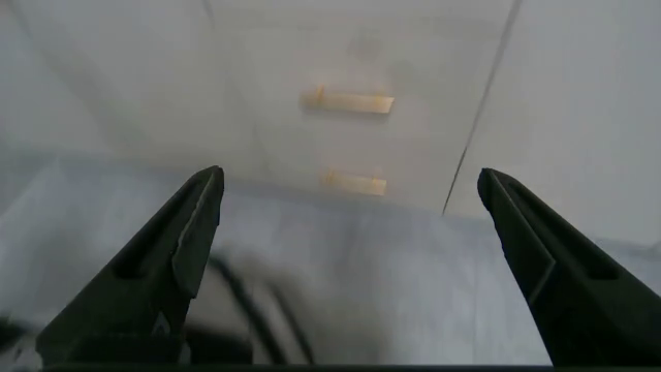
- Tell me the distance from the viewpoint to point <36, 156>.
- 105.8 cm.
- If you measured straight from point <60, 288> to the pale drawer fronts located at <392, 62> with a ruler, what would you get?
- 96.3 cm.
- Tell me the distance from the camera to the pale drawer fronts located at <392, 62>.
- 46.5 cm.
